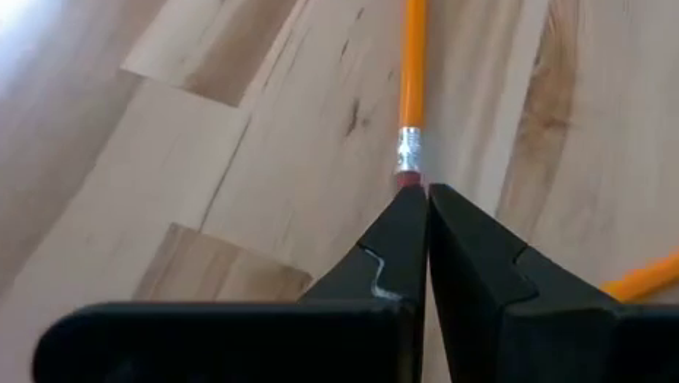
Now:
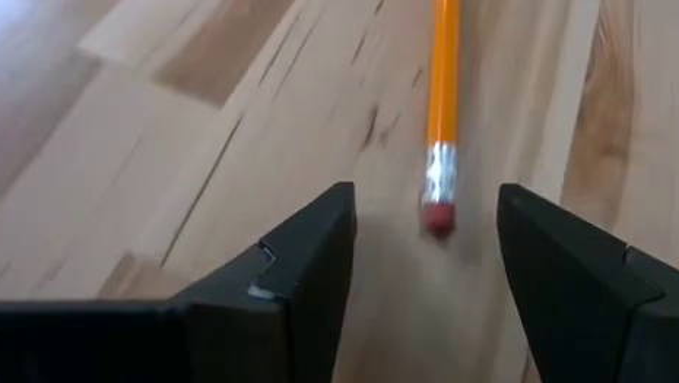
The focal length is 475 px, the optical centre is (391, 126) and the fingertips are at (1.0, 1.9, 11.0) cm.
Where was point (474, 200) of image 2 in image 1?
[437, 170]
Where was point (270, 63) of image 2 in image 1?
[272, 70]
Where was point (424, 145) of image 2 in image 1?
[396, 128]
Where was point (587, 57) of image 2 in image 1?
[537, 45]
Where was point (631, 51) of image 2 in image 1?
[576, 36]
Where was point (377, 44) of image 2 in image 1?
[358, 48]
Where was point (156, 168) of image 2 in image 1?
[189, 160]
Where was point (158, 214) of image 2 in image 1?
[193, 194]
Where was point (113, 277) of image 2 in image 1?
[164, 242]
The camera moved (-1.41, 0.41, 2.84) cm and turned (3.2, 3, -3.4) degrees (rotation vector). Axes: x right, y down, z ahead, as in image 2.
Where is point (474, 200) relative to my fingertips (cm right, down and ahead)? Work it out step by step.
Same point in image 1: (437, 170)
Lens distortion: small
Without the rotation = (437, 170) rotated by (-3.2, -3, 3.4) degrees = (409, 199)
Disparity in x = 409 - 474 = -65 px
Pixels from centre = 409 - 391 = 18 px
Depth = (focal length · move right - pixels from centre · move ahead) / disparity = (475 · (-1.41) - 18 · 2.84) / (-65) = (-669.75 - 51.12) / (-65) = -720.87 / (-65) = 11.1 cm
Right of the camera = (x - centre x) · depth / focal length = (474 - 391) · 11.1 / 475 = 1.9 cm
Down from the camera = (y - centre y) · depth / focal length = (200 - 126) · 11.1 / 475 = 1.7 cm
From the fingertips = (right, down, depth) - fingertips = (1.9, 1.7, 11.1) - (1.0, 1.9, 11.0) = (0.9, -0.2, 0.1) cm
Between the fingers? yes
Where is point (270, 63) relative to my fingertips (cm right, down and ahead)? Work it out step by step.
Same point in image 1: (272, 70)
Lens distortion: small
Without the rotation = (272, 70) rotated by (-3.2, -3, 3.4) degrees = (249, 88)
Disparity in y = 88 - 63 = 25 px
Pixels from centre = 88 - 126 = -38 px
Depth = (focal length · move down - pixels from centre · move ahead) / disparity = (475 · 0.41 - (-38) · 2.84) / 25 = (194.75 - (-107.92)) / 25 = 302.67 / 25 = 12.1 cm
Right of the camera = (x - centre x) · depth / focal length = (270 - 391) · 12.1 / 475 = -3.1 cm
Down from the camera = (y - centre y) · depth / focal length = (63 - 126) · 12.1 / 475 = -1.6 cm
From the fingertips = (right, down, depth) - fingertips = (-3.1, -1.6, 12.1) - (1.0, 1.9, 11.0) = (-4.1, -3.5, 1.1) cm
Between the fingers? no
